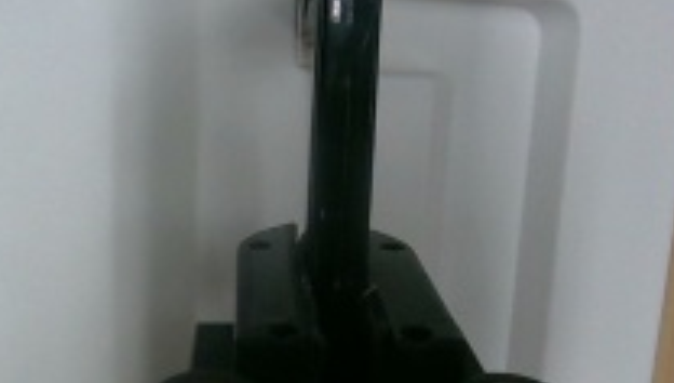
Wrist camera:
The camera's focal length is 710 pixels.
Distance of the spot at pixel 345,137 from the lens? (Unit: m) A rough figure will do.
That's 0.09 metres.
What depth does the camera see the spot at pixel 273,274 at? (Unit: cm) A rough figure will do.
Looks like 9 centimetres.
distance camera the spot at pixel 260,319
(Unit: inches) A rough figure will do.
Somewhere near 3 inches.
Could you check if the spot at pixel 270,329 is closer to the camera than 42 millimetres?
nope
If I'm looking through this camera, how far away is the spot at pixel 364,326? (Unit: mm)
Depth: 84 millimetres.
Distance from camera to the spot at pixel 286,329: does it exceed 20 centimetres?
nope
